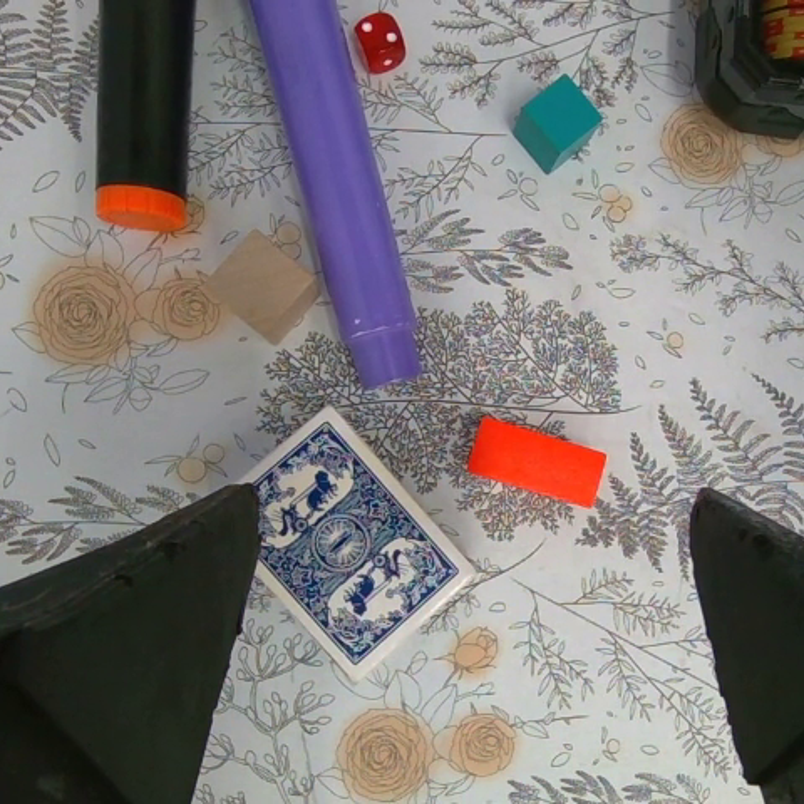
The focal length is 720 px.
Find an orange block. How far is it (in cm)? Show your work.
Pixel: (538, 461)
Edges: (472, 442), (602, 481)
Span in pixels = √((602 - 472)² + (481 - 442)²) = 136 px
Real span ≈ 5.6 cm
Depth = focal length · real span / span in pixels = 720 · 5.6 / 136 = 29.6 cm
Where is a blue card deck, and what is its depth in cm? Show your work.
Pixel: (342, 543)
Edges: (266, 459), (416, 628)
Span in pixels = √((416 - 266)² + (628 - 459)²) = 226 px
Real span ≈ 8.9 cm
Depth = focal length · real span / span in pixels = 720 · 8.9 / 226 = 28.4 cm
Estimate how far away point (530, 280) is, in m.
0.316
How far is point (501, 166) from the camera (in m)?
0.318
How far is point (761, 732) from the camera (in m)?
0.110
